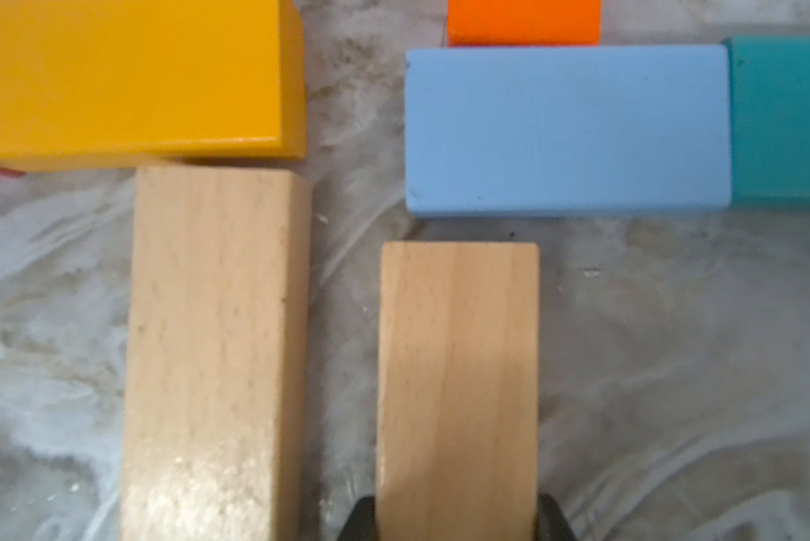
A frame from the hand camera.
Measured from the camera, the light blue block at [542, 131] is 8 cm away.
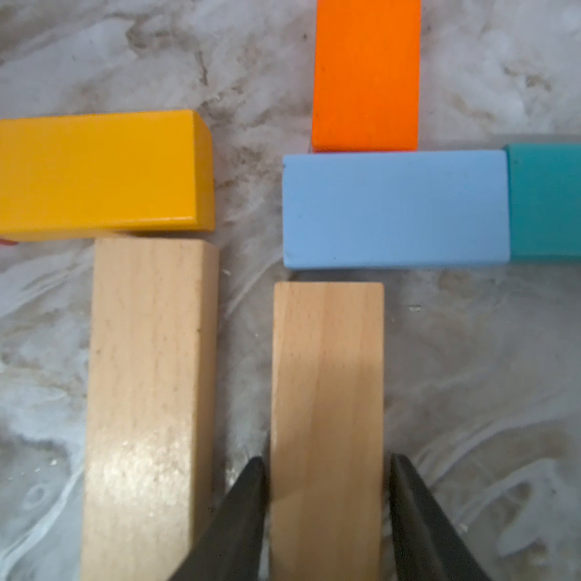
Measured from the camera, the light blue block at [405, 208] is 9 cm away.
